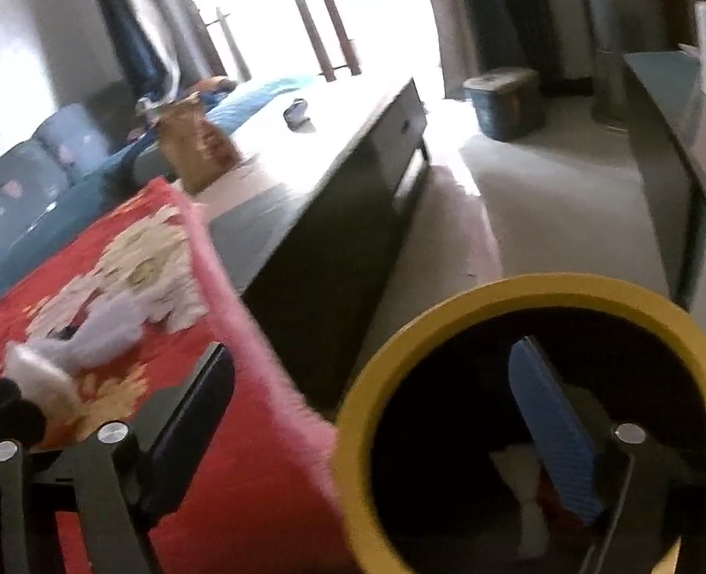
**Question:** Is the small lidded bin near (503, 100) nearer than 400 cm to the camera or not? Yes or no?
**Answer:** Yes.

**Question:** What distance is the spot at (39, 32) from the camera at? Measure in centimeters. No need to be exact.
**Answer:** Estimated at 211 cm.

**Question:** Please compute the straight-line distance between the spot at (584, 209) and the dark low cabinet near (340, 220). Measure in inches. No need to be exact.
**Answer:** Approximately 29 in.

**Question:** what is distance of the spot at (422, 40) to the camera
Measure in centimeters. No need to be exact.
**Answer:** Roughly 226 cm from the viewpoint.

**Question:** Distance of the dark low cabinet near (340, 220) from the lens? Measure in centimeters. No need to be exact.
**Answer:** 90 cm.

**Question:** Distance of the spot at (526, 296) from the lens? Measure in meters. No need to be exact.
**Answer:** It's roughly 0.31 m from the lens.

